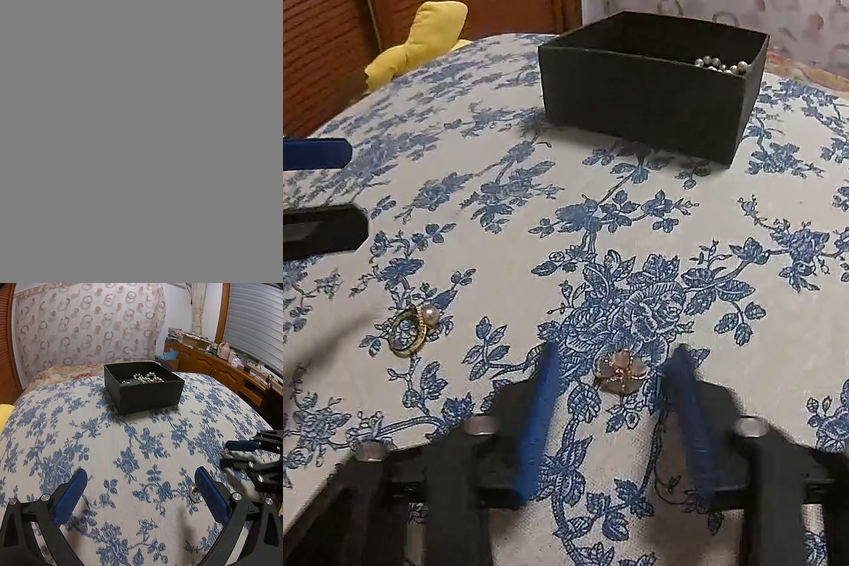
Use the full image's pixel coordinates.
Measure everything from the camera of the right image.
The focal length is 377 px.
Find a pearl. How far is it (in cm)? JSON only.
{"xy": [412, 330], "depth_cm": 13.9}
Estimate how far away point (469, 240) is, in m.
0.17
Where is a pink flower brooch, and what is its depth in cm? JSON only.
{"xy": [622, 369], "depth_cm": 12.8}
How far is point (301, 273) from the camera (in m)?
0.16
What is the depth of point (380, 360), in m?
0.13
